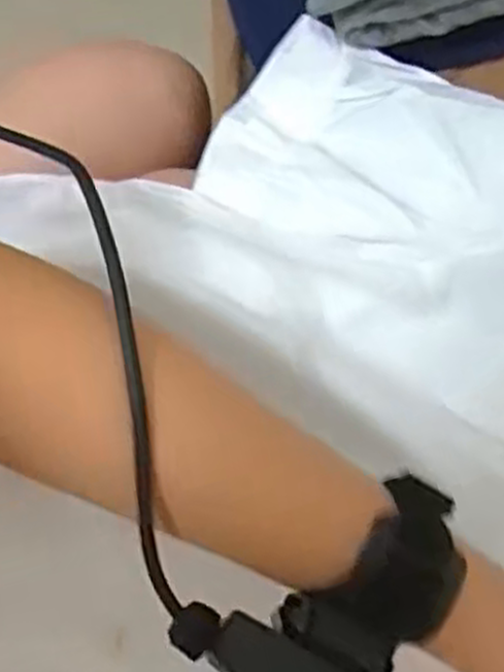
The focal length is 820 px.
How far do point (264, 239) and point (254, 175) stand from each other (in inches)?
1.52

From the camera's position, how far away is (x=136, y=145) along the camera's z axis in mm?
502

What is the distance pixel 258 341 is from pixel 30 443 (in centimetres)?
13.0

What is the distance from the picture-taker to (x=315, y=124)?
0.442 metres

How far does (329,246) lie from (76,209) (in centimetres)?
12.6

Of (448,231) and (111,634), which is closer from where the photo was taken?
(111,634)

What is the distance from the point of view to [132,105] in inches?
19.05

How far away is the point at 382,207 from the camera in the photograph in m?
0.408

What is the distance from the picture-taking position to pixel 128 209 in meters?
0.396

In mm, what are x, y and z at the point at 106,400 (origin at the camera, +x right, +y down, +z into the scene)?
(-48, 20, 282)

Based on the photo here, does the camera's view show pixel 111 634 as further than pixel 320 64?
No

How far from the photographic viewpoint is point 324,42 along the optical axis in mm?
426

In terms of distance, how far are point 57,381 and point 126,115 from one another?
26.0cm

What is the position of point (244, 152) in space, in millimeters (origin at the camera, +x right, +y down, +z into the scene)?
(-4, -97, 420)

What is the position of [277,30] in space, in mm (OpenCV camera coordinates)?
(14, -171, 442)

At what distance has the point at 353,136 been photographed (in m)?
0.437

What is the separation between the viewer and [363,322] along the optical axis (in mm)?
402

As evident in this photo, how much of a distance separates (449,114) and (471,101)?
0.015 meters

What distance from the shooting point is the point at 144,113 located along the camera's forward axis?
488mm

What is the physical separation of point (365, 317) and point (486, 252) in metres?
0.073
